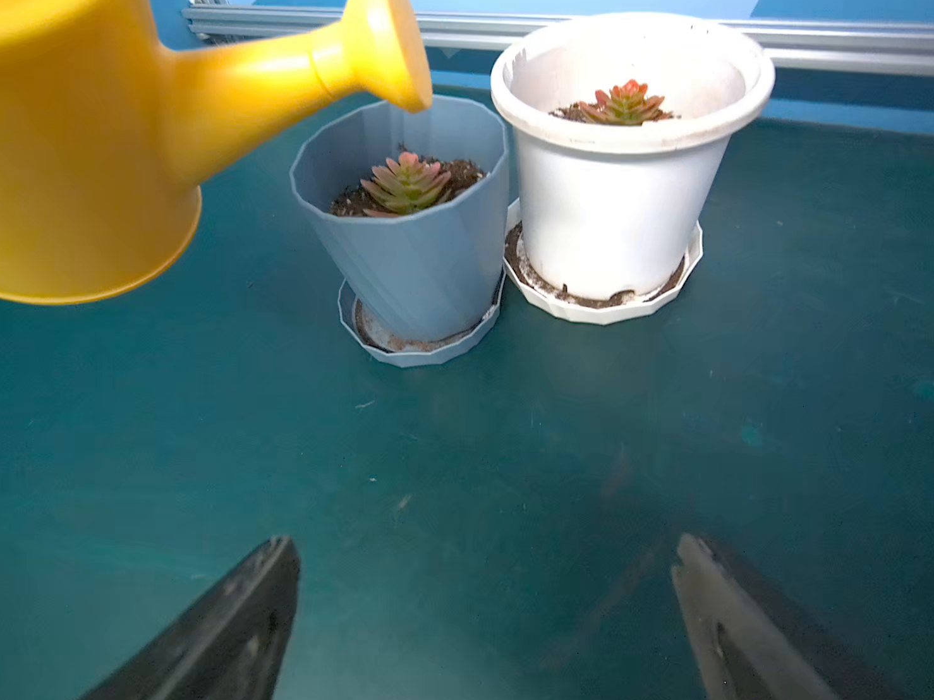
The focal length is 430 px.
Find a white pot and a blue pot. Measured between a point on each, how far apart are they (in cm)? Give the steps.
White pot: at (615, 184), depth: about 25.3 cm
Blue pot: at (416, 277), depth: about 26.7 cm
Difference across the image: about 13.0 cm
Depth difference = 26.7 - 25.3 = 1.4 cm
Distance = sqrt(difference across the image^2 + depth difference^2) = sqrt(13.0^2 + 1.4^2) = 13.1 cm
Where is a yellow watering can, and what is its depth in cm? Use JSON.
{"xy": [37, 164], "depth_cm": 11.6}
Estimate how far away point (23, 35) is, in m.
0.10
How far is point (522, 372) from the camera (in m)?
0.32
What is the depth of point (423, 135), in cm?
33.2
